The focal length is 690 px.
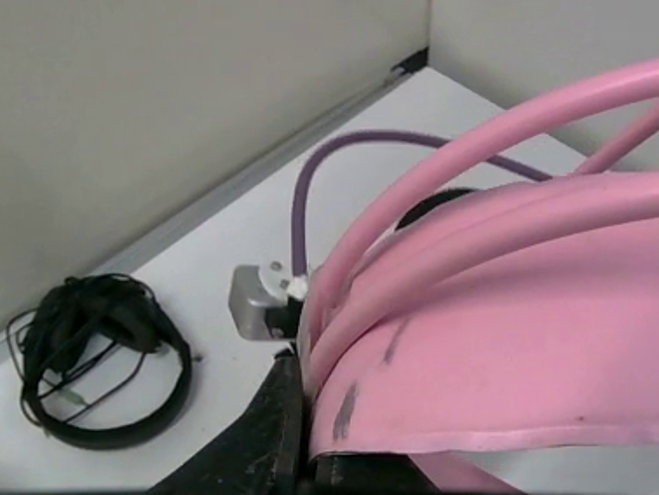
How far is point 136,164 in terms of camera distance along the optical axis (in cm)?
77.5

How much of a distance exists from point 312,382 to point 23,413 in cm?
61.4

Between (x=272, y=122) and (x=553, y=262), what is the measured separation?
0.816 m

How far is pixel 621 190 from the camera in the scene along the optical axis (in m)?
0.089

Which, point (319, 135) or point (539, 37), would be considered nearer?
point (539, 37)

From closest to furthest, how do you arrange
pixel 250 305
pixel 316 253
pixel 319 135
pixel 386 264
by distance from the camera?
pixel 386 264
pixel 250 305
pixel 316 253
pixel 319 135

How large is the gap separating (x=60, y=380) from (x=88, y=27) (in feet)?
1.134

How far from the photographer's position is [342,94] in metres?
0.955

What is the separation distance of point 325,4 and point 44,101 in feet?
1.147

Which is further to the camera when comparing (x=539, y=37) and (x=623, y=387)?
(x=539, y=37)

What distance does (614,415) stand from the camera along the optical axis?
0.081 m

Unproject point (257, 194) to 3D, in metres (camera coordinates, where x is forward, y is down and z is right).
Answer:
(0.861, -0.065, -0.089)

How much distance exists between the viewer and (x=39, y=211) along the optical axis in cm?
71.9

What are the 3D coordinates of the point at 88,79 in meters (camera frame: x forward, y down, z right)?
(0.670, -0.159, -0.229)

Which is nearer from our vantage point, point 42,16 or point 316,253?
point 42,16

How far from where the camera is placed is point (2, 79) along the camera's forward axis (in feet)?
2.010

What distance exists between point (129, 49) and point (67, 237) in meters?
0.220

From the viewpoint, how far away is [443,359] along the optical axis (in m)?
0.096

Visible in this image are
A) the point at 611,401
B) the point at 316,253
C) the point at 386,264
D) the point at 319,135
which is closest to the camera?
the point at 611,401

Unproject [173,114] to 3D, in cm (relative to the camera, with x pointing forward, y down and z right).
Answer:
(76.9, -14.5, -17.0)

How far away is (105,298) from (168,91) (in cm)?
23.1

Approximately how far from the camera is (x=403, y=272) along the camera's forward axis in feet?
0.342

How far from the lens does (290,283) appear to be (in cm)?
35.2
